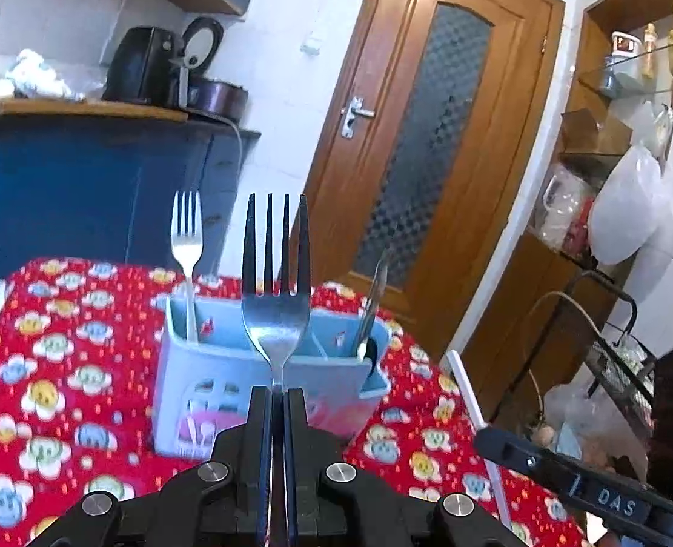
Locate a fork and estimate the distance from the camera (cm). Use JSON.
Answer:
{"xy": [275, 311], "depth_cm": 13.5}

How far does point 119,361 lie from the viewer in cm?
30.9

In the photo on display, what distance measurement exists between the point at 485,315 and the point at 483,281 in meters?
0.159

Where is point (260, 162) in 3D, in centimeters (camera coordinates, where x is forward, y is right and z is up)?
(156.7, -32.2, 49.2)

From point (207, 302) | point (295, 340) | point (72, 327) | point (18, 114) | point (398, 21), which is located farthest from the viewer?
point (398, 21)

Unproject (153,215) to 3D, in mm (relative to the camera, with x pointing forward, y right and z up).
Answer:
(986, -524, 176)

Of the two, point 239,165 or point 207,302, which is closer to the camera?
point 207,302

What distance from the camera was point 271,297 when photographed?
0.137 metres

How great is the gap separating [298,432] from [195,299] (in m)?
0.192

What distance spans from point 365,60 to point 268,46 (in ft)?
1.404

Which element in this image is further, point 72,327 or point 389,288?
point 389,288

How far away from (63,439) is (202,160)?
1100mm

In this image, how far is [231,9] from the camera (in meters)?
1.276

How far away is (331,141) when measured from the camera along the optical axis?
1.480 m

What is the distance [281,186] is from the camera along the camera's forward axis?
158.9cm

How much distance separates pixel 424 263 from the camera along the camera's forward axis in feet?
5.266

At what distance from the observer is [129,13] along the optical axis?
1010 millimetres

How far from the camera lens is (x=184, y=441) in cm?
23.6
